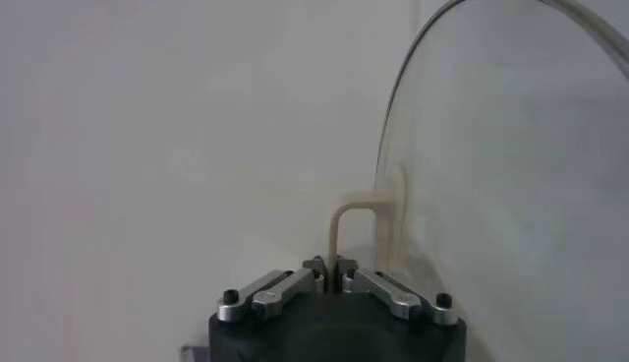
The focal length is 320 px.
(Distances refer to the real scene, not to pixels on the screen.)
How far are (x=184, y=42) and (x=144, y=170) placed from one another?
0.215 m

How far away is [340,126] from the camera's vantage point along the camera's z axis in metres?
0.522

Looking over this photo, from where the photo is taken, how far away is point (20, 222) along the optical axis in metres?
0.552

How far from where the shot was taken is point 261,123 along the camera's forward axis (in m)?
0.515

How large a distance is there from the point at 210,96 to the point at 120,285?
1.344ft

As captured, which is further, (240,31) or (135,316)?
(135,316)

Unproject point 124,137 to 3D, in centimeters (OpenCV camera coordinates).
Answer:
(-30.4, -7.1, 51.0)

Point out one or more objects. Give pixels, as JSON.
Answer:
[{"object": "glass", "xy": [511, 188]}]

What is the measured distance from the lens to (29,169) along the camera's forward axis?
0.520m

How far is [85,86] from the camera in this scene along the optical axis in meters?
0.478

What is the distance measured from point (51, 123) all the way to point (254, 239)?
0.367 m

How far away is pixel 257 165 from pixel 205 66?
17.1 cm

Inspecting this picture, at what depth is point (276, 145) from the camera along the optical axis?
0.528 m

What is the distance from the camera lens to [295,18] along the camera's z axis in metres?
0.462

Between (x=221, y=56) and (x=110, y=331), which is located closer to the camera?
(x=221, y=56)

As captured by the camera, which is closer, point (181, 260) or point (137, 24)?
point (137, 24)

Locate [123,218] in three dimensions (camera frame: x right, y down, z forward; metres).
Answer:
(-0.337, 0.064, 0.561)

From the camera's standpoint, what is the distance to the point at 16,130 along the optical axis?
497mm
